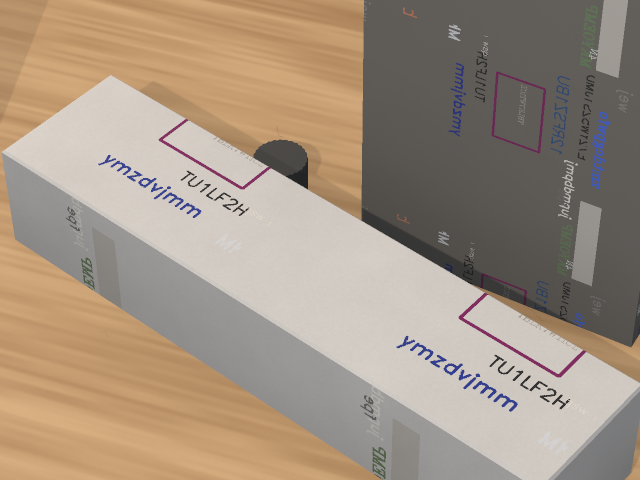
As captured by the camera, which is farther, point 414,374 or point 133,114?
point 133,114

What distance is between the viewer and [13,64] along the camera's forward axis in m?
0.703

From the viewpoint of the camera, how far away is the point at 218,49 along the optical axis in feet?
2.323

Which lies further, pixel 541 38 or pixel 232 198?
pixel 232 198

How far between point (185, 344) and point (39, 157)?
0.235 ft

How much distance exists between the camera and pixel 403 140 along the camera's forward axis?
60.1cm

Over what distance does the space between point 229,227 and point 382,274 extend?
4.8cm

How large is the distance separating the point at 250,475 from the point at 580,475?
0.095 metres

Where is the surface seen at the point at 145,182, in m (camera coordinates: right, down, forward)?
(-0.052, -0.017, 0.604)

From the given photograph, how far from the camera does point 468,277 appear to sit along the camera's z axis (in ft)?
2.049

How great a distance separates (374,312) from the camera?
566 mm

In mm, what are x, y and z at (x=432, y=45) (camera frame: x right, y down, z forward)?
(31, -54, 570)

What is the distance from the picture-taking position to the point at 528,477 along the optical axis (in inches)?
20.63

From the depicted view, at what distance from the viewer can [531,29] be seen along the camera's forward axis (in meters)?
0.547

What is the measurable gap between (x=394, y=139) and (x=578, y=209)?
0.196 ft

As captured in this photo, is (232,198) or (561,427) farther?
(232,198)

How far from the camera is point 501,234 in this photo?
605 mm

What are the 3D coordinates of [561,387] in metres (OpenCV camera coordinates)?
(0.065, 0.040, 0.546)

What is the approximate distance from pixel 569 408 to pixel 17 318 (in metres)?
0.177

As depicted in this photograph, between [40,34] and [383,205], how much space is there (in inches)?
6.33

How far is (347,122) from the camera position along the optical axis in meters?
0.681
